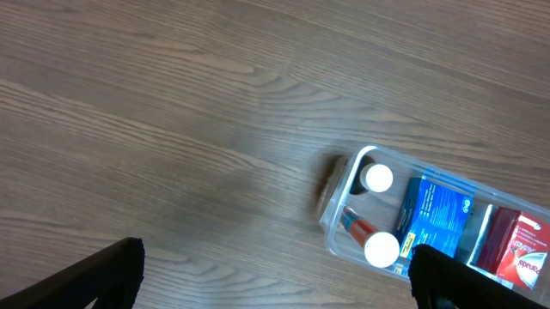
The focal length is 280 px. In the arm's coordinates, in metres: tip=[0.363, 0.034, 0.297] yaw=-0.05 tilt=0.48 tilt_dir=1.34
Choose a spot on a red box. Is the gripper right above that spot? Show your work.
Red box: at (512, 257)
Where the gripper would land: (254, 182)
Offset right in the image ≈ 0.320 m
Offset up in the image ≈ -0.084 m
Image right, in the arm's axes = (cos(yaw), sin(yaw)) = (cos(-0.05), sin(-0.05)) = (0.999, -0.050)
Image up, in the arm's axes = (-sin(yaw), cos(yaw)) = (0.050, 0.999)
Move = offset right * image right + offset up * image up = 0.320 * (0.999, -0.050) + (-0.084) * (0.050, 0.999) = (0.315, -0.100) m
New position = tip + move = (0.363, 0.034) + (0.315, -0.100) = (0.678, -0.066) m
Length of the move = sqrt(0.315^2 + (-0.100)^2) = 0.330 m
Lined up (within 0.02 m)? 0.330 >= 0.02, so no
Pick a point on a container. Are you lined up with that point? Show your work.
Container: at (376, 206)
Where the gripper would land: (254, 182)
Offset right in the image ≈ 0.180 m
Offset up in the image ≈ -0.033 m
Image right, in the arm's axes = (cos(yaw), sin(yaw)) = (cos(-0.05), sin(-0.05)) = (0.999, -0.050)
Image up, in the arm's axes = (-sin(yaw), cos(yaw)) = (0.050, 0.999)
Move = offset right * image right + offset up * image up = 0.180 * (0.999, -0.050) + (-0.033) * (0.050, 0.999) = (0.178, -0.042) m
New position = tip + move = (0.363, 0.034) + (0.178, -0.042) = (0.541, -0.008) m
Length of the move = sqrt(0.178^2 + (-0.042)^2) = 0.183 m
Lined up (within 0.02 m)? 0.183 >= 0.02, so no
